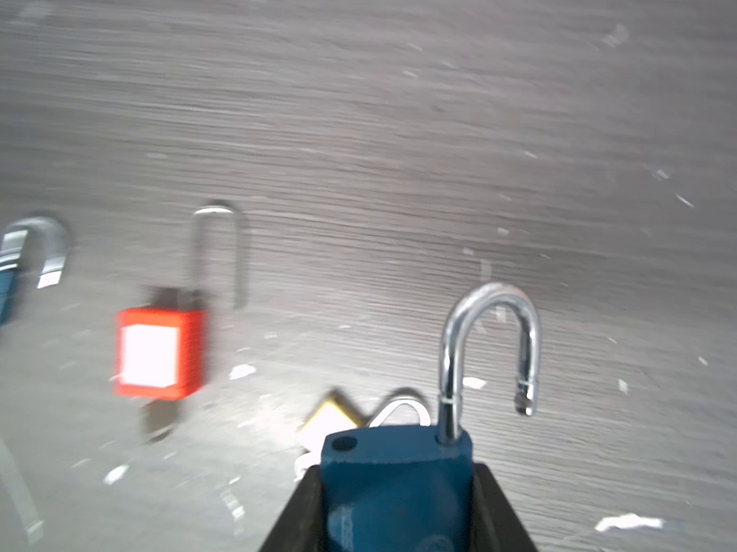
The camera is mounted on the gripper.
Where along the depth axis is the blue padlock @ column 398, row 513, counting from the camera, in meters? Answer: 0.079 m
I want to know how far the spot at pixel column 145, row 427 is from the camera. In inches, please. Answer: 8.3 in
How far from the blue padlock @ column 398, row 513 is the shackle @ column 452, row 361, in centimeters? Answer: 3.4 cm
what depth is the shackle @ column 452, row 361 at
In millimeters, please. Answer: 87 mm
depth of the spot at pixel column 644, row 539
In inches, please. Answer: 7.2 in
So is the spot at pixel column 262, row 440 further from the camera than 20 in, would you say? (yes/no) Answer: no
